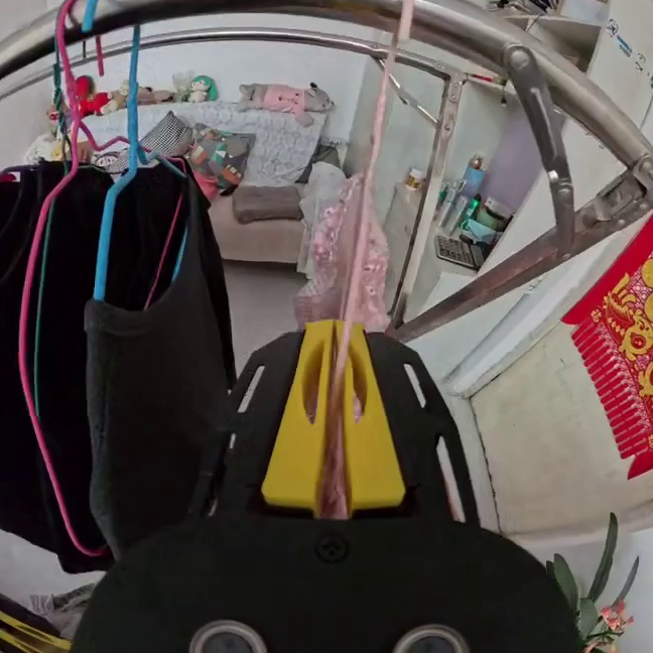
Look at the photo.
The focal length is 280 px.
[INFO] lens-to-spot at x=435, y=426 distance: 71 millimetres.
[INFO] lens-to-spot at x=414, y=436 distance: 70 millimetres.
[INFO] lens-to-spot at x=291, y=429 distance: 73 millimetres.
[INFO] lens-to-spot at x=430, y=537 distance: 44 millimetres.
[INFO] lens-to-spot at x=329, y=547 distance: 45 millimetres.
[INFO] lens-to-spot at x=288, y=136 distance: 1408 millimetres.
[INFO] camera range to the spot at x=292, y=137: 1412 millimetres.
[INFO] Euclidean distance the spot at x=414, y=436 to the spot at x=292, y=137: 1769 millimetres.
